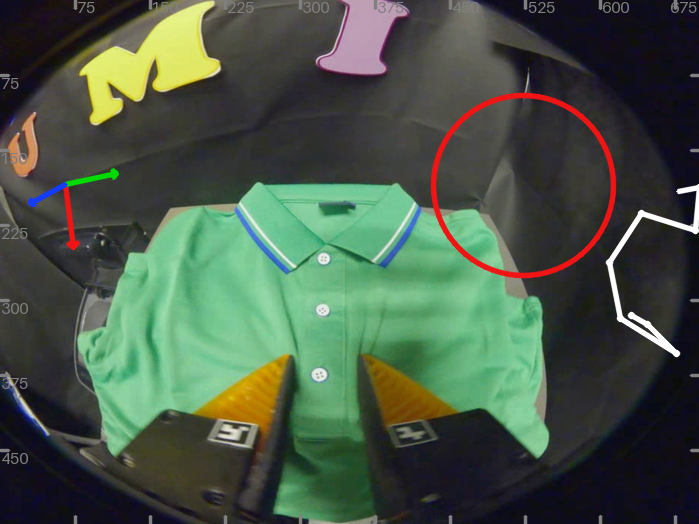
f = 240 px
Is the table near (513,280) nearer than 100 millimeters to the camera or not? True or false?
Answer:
false
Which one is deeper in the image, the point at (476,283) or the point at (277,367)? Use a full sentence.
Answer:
As for the point at (277,367) and the point at (476,283), the farther away is the point at (476,283).
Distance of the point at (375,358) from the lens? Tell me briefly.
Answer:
The camera depth at the point at (375,358) is 118 millimeters.
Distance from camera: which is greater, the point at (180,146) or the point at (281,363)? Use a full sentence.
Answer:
Of the point at (180,146) and the point at (281,363), the one farther from the camera is the point at (180,146).
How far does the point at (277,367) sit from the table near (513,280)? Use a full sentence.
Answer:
A straight line from the table near (513,280) to the point at (277,367) would be 190 millimeters long.
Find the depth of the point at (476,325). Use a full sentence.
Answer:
The camera is separated from the point at (476,325) by 131 millimeters.
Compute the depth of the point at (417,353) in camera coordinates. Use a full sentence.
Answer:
From the viewpoint of this photo, the point at (417,353) is 121 millimeters away.
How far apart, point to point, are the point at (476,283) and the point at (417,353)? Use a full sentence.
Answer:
The point at (417,353) lies at a distance from the point at (476,283) of about 68 millimeters.
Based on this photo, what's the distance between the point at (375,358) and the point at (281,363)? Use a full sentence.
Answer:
A straight line from the point at (375,358) to the point at (281,363) would be 49 millimeters long.
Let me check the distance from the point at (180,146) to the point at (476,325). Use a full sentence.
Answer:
As the crow flies, the point at (180,146) to the point at (476,325) is 646 millimeters.
